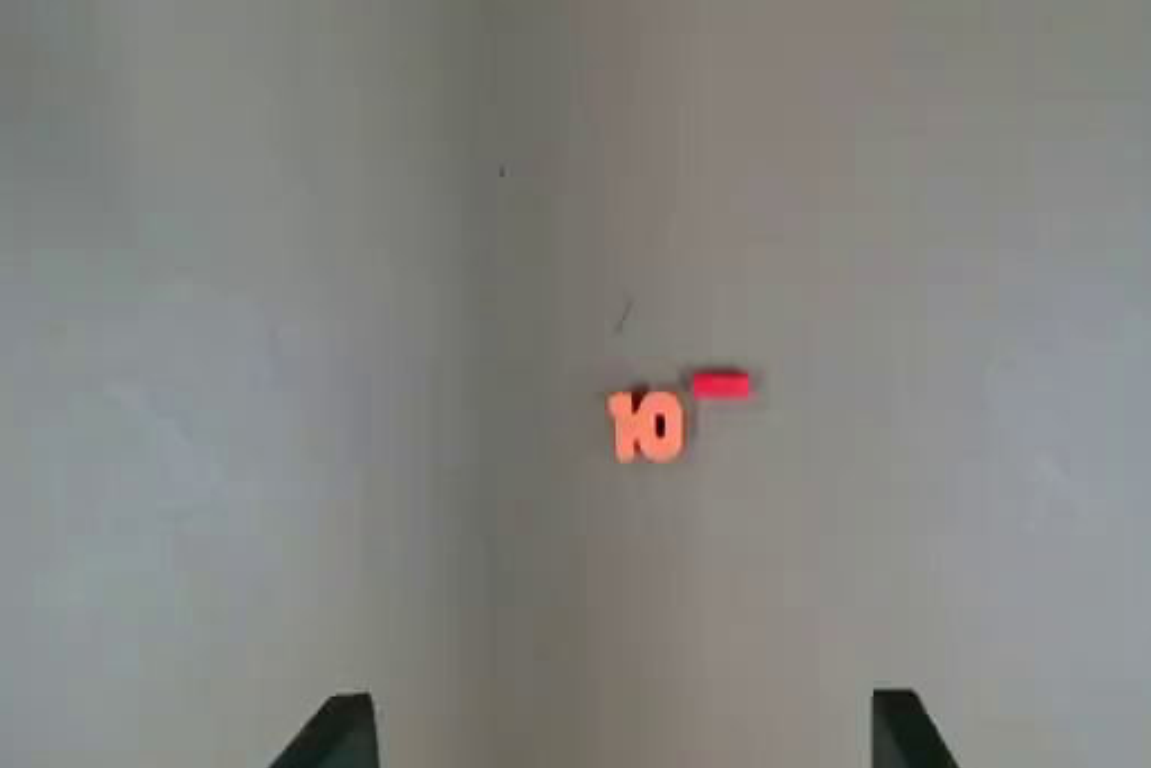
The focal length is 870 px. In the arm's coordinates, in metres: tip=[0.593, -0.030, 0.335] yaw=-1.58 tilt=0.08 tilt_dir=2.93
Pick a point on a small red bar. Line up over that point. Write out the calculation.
Small red bar: pixel (708, 381)
Spot straight below the gripper: (675, 377)
Gap right in the image ≈ 0.018 m
Gap up in the image ≈ -0.001 m
Image right, in the arm's axes = (cos(yaw), sin(yaw)) = (cos(-1.58), sin(-1.58)) = (-0.009, -1.000)
Image up, in the arm's axes = (-sin(yaw), cos(yaw)) = (1.000, -0.009)
Move = gap right × image right + gap up × image up = 0.018 × (-0.009, -1.000) + (-0.001) × (1.000, -0.009) = (-0.001, -0.018) m
Target = tip + move = (0.593, -0.030) + (-0.001, -0.018) = (0.592, -0.048) m
Length of the move = √((-0.001)² + (-0.018)²) = 0.018 m
Already lined up (within 0.02 m)? 0.018 < 0.02, so yes
